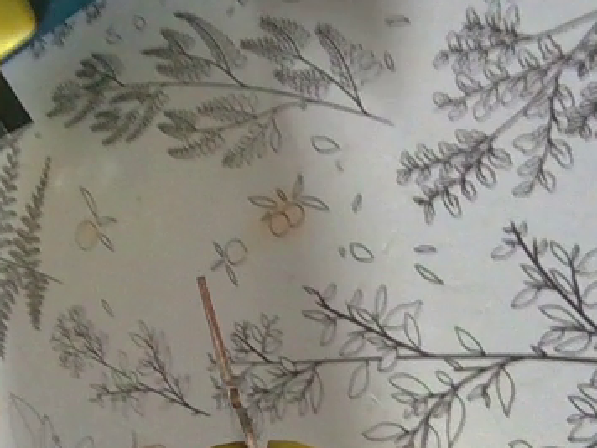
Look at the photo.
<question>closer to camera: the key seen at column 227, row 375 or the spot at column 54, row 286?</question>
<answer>The key seen at column 227, row 375.</answer>
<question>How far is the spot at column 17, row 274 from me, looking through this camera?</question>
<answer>189 mm.</answer>
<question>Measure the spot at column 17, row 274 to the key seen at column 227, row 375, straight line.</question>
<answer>86 mm.</answer>
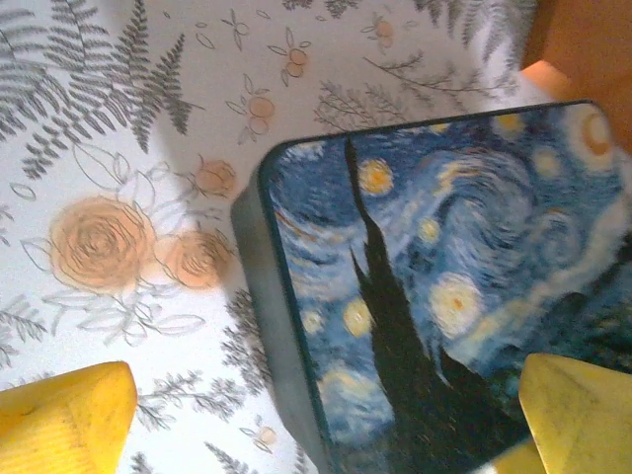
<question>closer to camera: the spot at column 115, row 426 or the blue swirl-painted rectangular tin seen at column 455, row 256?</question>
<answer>The spot at column 115, row 426.</answer>
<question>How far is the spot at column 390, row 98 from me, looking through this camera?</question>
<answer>227 mm.</answer>
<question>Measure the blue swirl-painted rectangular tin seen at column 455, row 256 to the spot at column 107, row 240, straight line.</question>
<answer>145 mm.</answer>
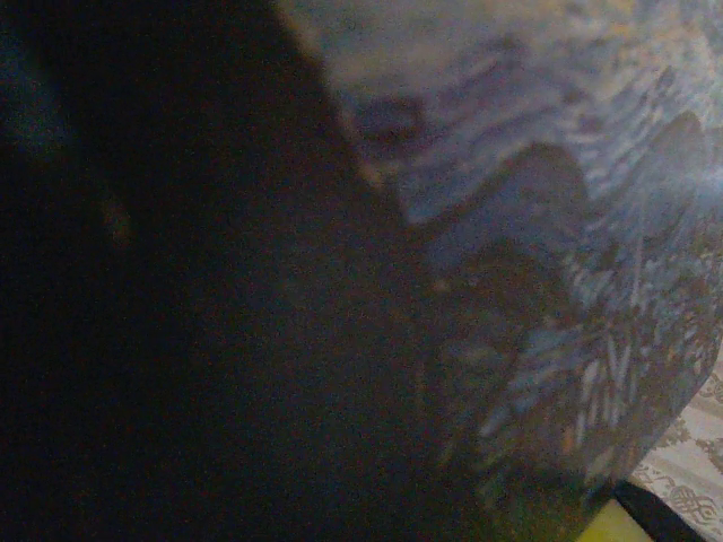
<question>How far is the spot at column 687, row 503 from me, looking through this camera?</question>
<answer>500 mm.</answer>
